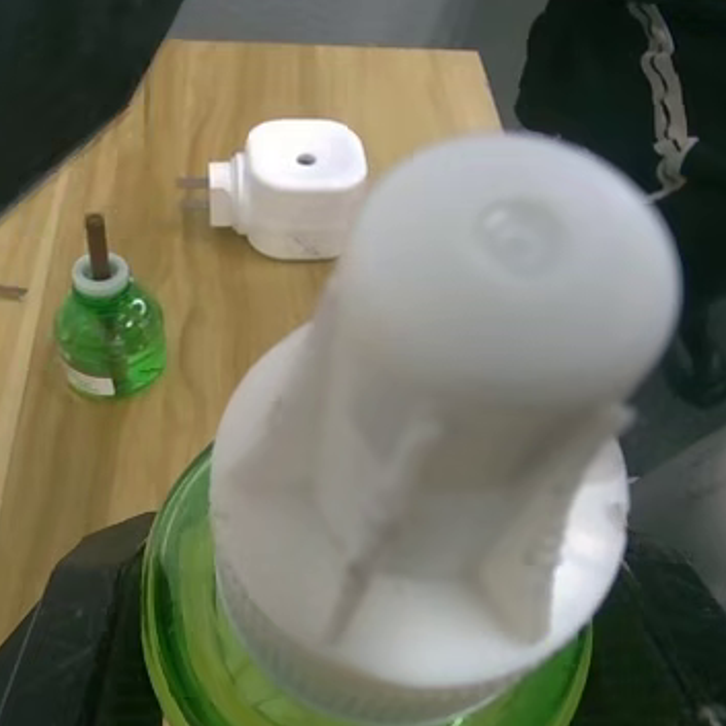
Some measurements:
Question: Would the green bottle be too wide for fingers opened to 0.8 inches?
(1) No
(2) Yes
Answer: 2

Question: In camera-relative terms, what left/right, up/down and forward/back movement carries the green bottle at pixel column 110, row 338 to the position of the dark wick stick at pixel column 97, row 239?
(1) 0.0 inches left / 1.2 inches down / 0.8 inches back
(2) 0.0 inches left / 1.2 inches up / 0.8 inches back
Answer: 2

